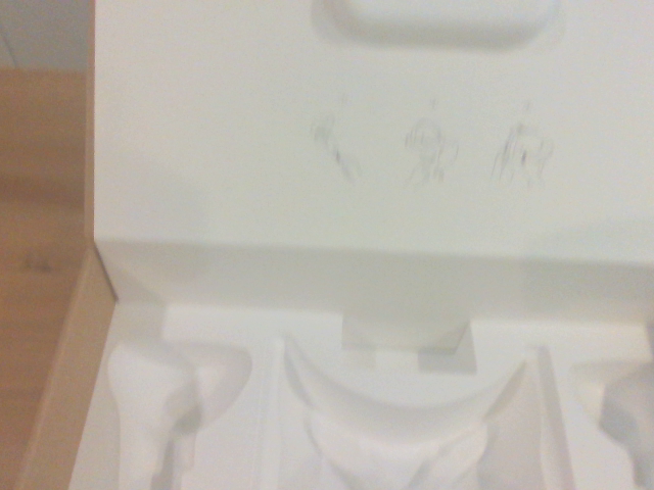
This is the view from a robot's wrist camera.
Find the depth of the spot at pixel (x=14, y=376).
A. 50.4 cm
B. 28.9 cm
A.
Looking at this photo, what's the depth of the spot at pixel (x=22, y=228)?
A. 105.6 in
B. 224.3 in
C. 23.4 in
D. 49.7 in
C.
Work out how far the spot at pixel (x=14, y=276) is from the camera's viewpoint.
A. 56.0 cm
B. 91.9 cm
A.
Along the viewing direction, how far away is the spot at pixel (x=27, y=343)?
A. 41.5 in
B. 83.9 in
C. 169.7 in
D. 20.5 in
D.
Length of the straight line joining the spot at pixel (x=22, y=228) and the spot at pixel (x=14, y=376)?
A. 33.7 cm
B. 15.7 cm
B.
